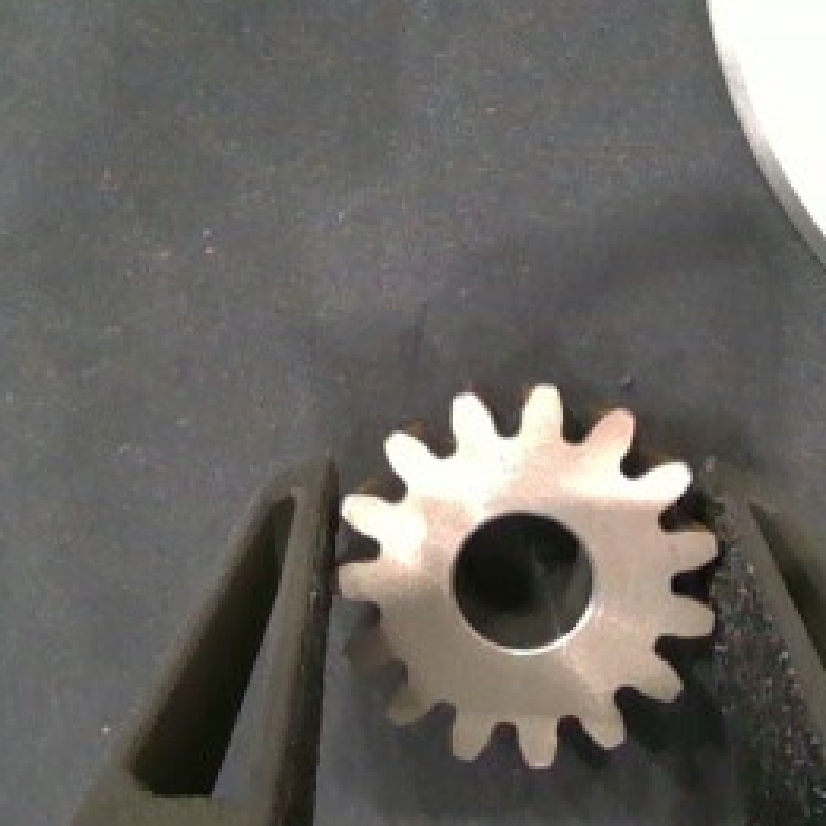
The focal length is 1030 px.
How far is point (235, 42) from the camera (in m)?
0.128
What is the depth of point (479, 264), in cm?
13.1
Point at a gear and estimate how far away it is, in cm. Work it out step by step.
Pixel: (530, 561)
Endpoints: (520, 744), (536, 387)
Size in the image = √((536 - 520)² + (744 - 387)²) = 357 px
Actual size ≈ 4.2 cm
Depth = focal length · actual size / size in the image = 1030 · 4.2 / 357 = 12.1 cm
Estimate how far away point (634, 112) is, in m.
0.127
